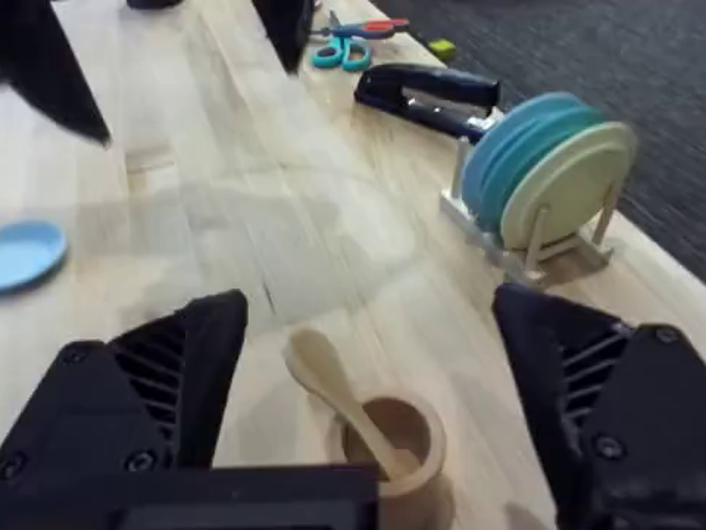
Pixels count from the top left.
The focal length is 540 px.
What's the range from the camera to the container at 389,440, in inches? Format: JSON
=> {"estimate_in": 11.6}
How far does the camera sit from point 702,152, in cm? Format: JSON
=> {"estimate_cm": 179.4}
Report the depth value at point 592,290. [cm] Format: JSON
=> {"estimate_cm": 40.5}
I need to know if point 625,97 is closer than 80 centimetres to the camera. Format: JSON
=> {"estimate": false}
